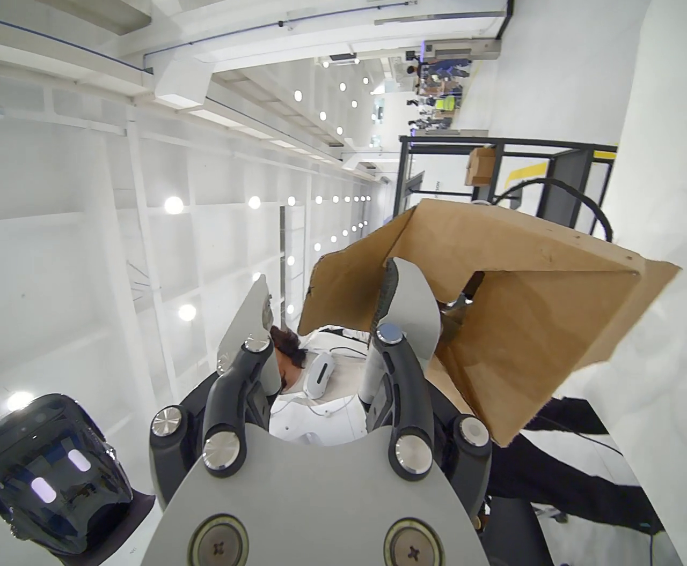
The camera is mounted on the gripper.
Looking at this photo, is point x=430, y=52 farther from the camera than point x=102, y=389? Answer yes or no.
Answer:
Yes
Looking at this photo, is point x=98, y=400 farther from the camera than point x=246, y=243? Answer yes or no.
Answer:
No
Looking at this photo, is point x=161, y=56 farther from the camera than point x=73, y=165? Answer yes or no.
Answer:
Yes
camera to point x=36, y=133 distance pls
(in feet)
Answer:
Point x=36, y=133 sits about 7.2 ft away.
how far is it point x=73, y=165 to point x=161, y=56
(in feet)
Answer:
They're about 5.5 ft apart.
